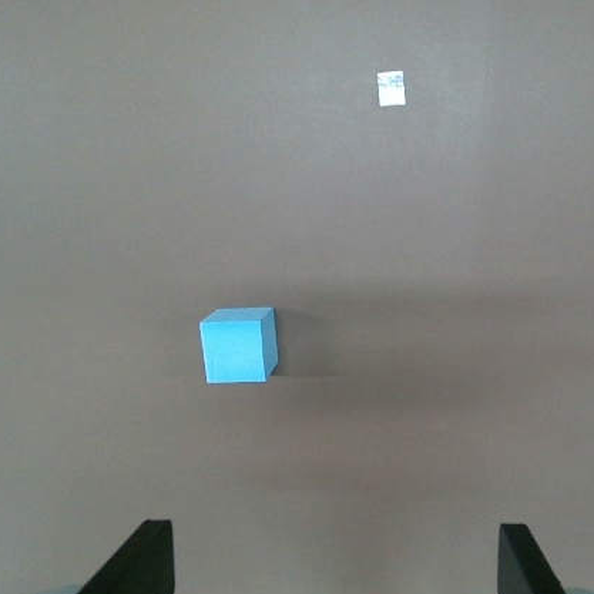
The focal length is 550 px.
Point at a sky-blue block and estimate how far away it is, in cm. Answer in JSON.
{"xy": [238, 346], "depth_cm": 52.9}
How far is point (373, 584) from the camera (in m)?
0.669
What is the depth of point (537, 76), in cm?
51.3
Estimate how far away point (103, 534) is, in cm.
66.3
